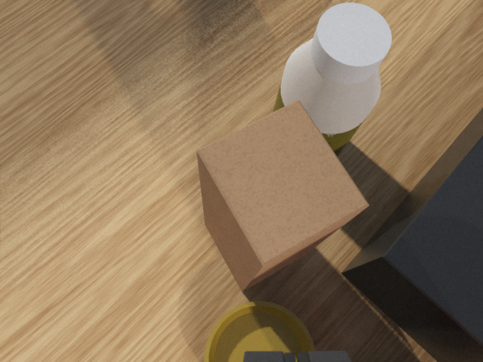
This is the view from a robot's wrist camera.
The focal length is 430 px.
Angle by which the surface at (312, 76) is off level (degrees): 65
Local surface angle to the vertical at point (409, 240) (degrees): 90
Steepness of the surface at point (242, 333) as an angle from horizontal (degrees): 0
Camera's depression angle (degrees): 72
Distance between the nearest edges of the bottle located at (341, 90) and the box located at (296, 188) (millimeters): 19
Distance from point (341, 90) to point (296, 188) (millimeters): 63
